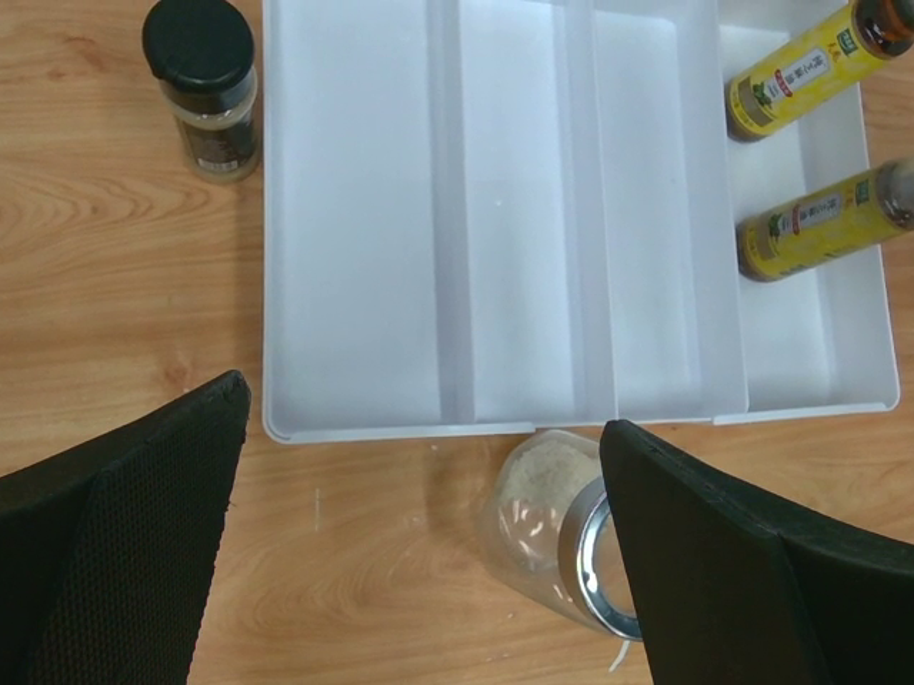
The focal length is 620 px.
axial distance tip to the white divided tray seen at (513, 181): 0.230 metres.
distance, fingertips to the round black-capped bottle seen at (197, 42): 0.178 metres.
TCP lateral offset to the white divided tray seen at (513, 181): Right: 0.049 metres.
